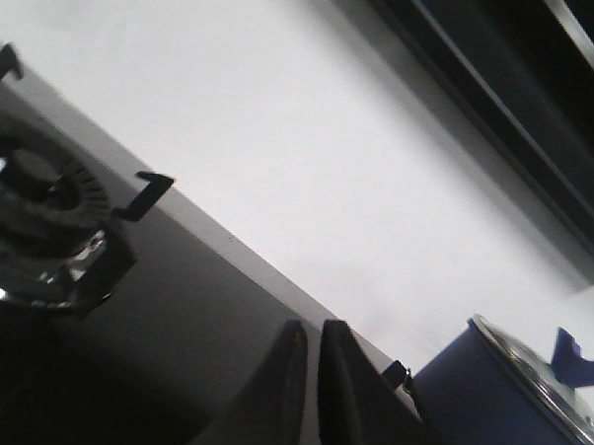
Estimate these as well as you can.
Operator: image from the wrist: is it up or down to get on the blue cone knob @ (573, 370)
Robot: Down.
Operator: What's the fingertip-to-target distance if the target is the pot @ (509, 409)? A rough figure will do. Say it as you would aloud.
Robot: Three hundred two millimetres.
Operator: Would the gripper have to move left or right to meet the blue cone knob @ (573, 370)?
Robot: Right.
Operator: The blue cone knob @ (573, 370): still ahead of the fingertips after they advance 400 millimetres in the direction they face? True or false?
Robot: False.
